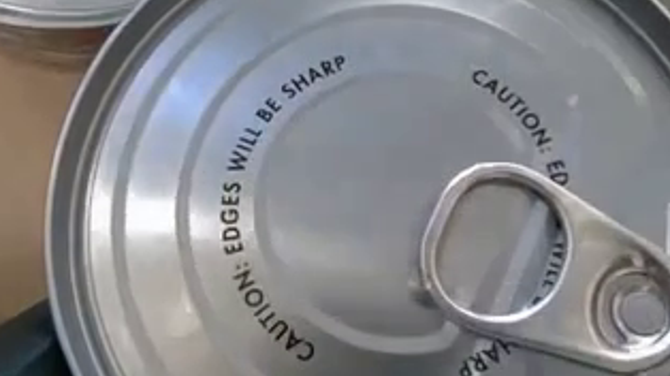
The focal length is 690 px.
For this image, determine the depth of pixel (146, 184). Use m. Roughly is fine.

Approximately 0.08 m.

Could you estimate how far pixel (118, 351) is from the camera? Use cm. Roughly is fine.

Approximately 8 cm.

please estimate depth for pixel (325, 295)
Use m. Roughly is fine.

Approximately 0.08 m.

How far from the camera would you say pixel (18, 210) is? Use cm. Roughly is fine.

Approximately 27 cm.

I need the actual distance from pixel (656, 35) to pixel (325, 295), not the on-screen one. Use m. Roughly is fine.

Approximately 0.05 m.

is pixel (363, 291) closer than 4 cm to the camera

No.

